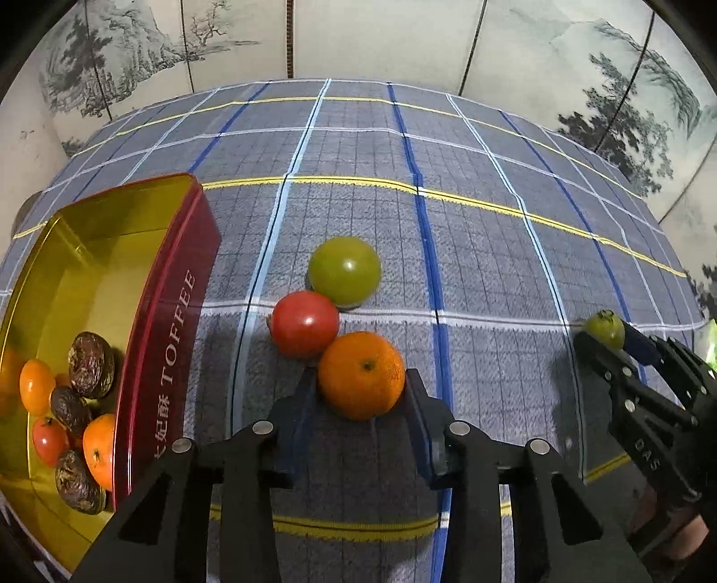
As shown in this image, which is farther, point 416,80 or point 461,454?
point 416,80

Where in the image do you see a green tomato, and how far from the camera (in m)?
(345, 270), 0.124 m

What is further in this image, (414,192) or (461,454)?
(414,192)

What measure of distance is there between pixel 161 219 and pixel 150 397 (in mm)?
134

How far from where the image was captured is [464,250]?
0.579 feet

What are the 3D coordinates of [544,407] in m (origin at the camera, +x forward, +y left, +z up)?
(0.127, -0.109, -0.061)

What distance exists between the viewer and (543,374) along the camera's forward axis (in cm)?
13.7

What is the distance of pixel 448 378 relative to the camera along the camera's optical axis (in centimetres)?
13.3

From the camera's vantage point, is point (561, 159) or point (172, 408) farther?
point (561, 159)

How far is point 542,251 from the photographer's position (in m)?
0.188

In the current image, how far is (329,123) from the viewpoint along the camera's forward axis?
0.838ft

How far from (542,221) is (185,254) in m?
0.280

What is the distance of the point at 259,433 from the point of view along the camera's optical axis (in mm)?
72

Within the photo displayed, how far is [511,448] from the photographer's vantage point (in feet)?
0.218

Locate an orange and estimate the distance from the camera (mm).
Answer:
(361, 375), 102 mm

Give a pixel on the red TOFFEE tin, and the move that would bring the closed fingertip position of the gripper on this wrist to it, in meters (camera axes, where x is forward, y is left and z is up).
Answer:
[166, 323], offset (-0.028, 0.087, 0.026)

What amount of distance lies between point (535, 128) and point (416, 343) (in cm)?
51.3

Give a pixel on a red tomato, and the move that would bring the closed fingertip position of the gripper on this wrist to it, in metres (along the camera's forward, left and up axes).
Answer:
(305, 323), offset (-0.016, 0.022, 0.026)

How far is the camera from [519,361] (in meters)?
0.140

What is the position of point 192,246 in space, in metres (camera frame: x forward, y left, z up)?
(0.127, 0.089, 0.031)

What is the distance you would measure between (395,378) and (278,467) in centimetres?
5.8
